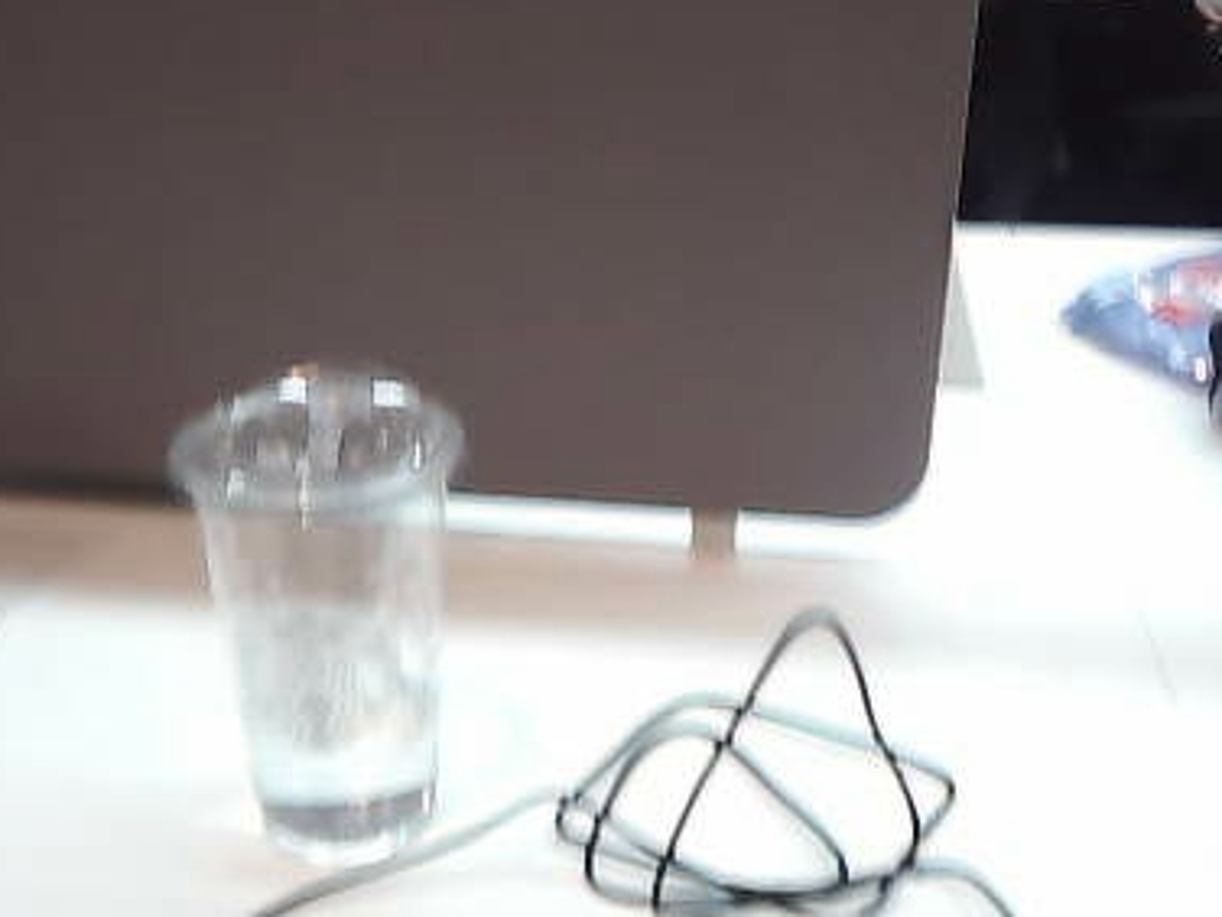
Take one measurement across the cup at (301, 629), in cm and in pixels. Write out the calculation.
Physical size ≈ 16.7 cm
Edge pixels: (286, 846), (321, 369)
Size in the image = √((321 - 286)² + (846 - 369)²) = 478 px
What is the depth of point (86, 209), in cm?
70.9
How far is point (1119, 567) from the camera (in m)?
0.721
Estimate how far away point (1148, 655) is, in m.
0.643
